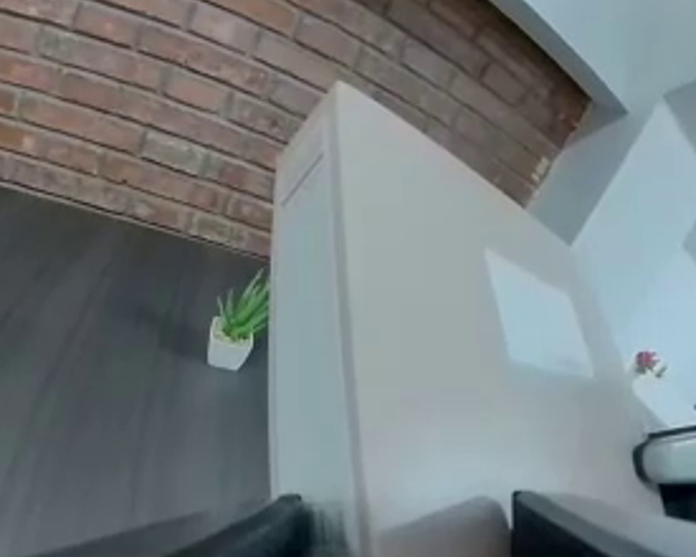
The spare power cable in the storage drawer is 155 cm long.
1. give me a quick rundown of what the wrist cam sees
A big white box-like piece of furniture fills the middle, with a brick wall behind it and a dark surface on the left with a spiky green potted plant. A pale rectangle shows on the white surface, and there's a small reddish-pink flower and a partly cut-off white and black object at the right edge. Dark gripper fingers show along the bottom.
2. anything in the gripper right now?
Nothing that I can see.
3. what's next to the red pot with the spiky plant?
The pot is white, not red; it's beside the white furniture.
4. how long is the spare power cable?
155 cm
5. How far from the camera would you say the spot at pixel (x=669, y=287) is?
119 cm
